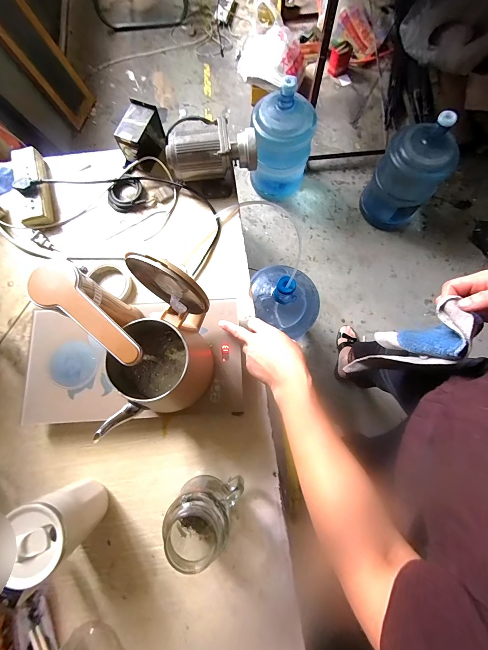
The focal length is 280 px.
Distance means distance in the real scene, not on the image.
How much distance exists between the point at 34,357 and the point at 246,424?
0.379 m

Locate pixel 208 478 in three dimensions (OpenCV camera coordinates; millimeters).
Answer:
(-57, 248, 460)

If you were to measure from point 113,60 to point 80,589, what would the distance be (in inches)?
88.59

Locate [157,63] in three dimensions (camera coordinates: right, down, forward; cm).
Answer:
(-49.1, -148.3, 158.7)

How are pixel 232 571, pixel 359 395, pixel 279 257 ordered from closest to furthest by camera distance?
pixel 232 571, pixel 359 395, pixel 279 257

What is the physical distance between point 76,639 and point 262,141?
4.761 ft

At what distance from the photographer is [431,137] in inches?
38.97

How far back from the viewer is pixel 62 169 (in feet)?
2.084

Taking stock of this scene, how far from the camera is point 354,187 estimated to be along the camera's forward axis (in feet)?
4.734

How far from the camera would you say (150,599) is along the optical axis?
0.450 m

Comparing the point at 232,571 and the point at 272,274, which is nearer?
the point at 232,571

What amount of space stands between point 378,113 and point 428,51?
34.7 cm

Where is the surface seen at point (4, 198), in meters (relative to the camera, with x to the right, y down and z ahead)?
(-0.516, -0.274, 0.610)

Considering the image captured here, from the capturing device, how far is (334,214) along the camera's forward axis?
1400 millimetres

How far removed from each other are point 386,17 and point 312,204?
1198 millimetres

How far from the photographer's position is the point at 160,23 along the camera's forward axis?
1.634 meters

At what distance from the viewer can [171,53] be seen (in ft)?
5.156

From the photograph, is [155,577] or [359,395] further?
[359,395]

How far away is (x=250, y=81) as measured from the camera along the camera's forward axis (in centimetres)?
141.3

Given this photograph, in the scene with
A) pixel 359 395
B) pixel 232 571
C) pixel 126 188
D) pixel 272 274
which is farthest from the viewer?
pixel 359 395

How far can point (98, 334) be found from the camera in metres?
0.296

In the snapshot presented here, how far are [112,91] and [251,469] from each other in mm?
1981

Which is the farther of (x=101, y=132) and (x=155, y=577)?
(x=101, y=132)
